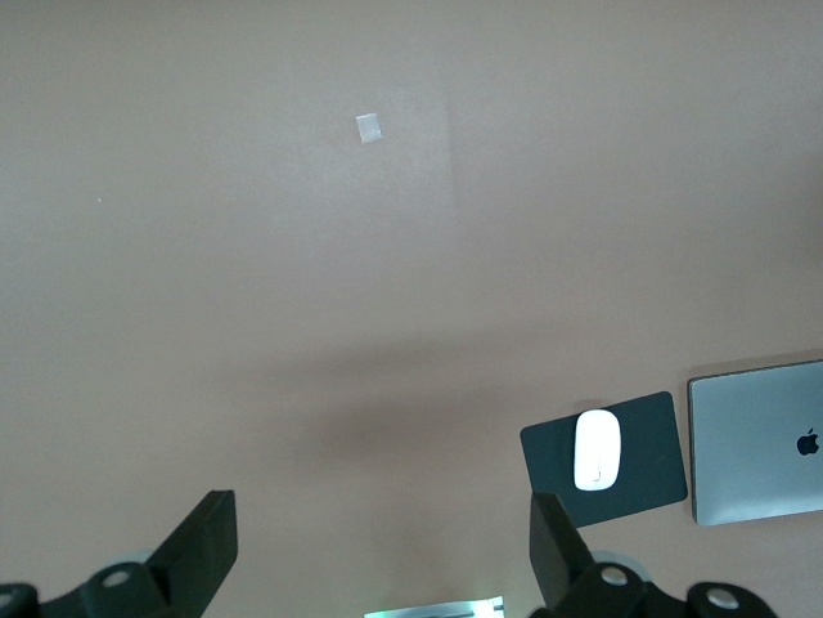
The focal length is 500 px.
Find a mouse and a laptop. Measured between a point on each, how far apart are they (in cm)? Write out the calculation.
Mouse: pixel (598, 448), depth ~ 64.8 cm
Laptop: pixel (759, 439), depth ~ 66.3 cm
Offset across the image ~ 22.3 cm
Depth offset = 66.3 - 64.8 = 1.5 cm
Straight-line distance = sqrt(offset across the image**2 + depth offset**2) = sqrt(22.3**2 + 1.5**2) = 22.4 cm
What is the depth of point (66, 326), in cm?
60.7
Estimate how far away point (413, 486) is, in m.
0.660
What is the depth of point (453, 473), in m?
0.659
